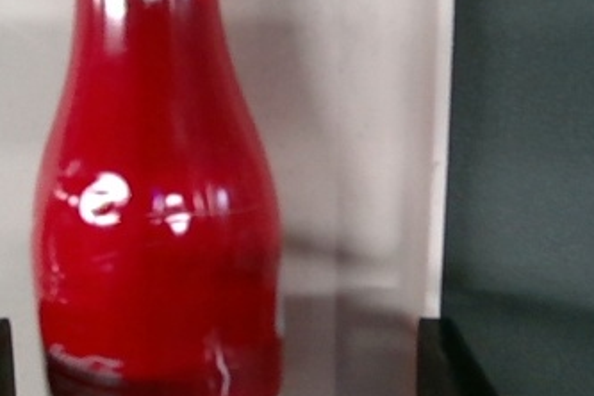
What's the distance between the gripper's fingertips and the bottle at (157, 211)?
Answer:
Approx. 46 mm.
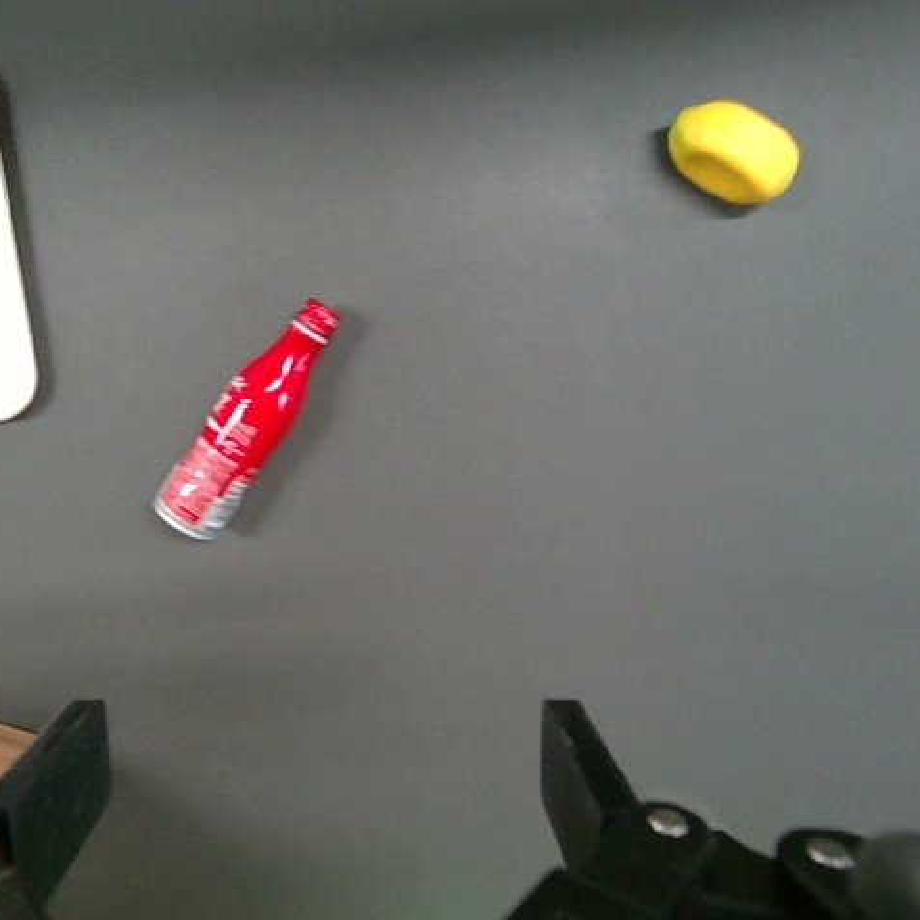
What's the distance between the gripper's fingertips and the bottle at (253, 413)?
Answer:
Approx. 371 mm.
